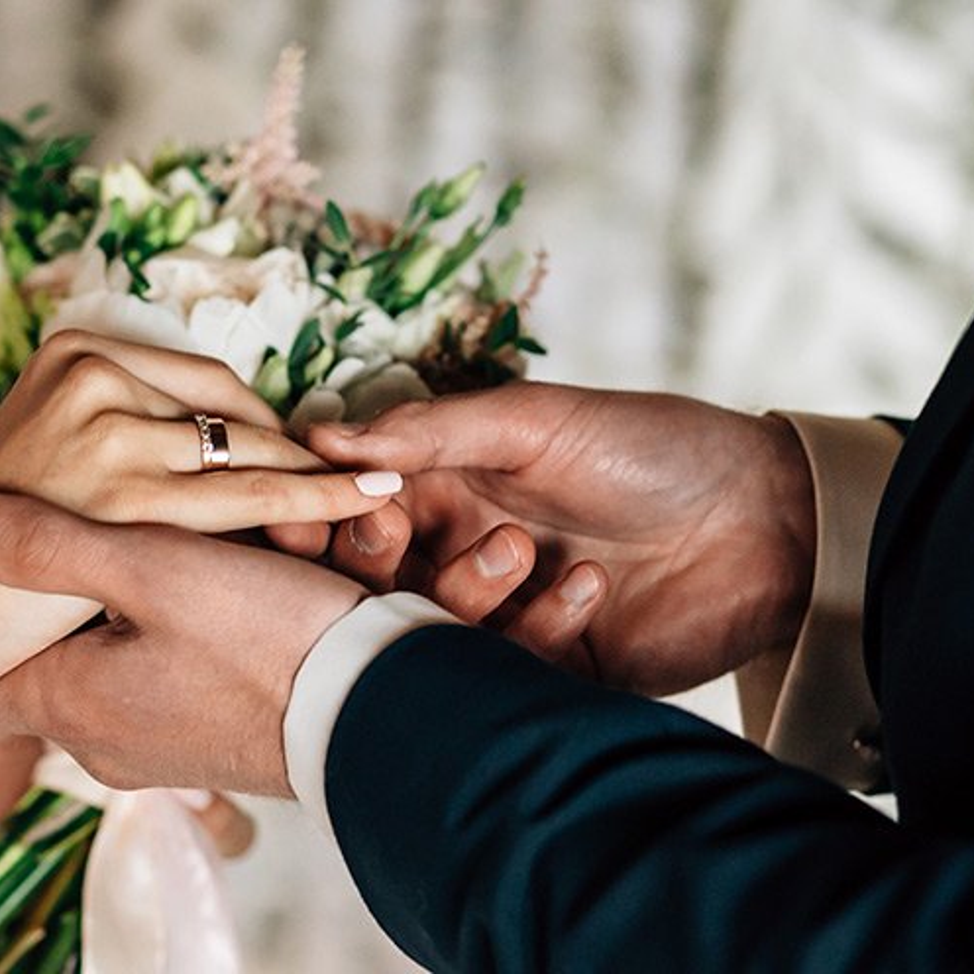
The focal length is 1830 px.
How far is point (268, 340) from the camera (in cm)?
65.6
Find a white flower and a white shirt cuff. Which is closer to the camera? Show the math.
White flower: at (197, 305), depth ≈ 64.7 cm
White shirt cuff: at (338, 684), depth ≈ 55.4 cm
Depths: 55.4 < 64.7
Closer to the camera: white shirt cuff
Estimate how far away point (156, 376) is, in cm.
63.3
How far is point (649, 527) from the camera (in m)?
0.727
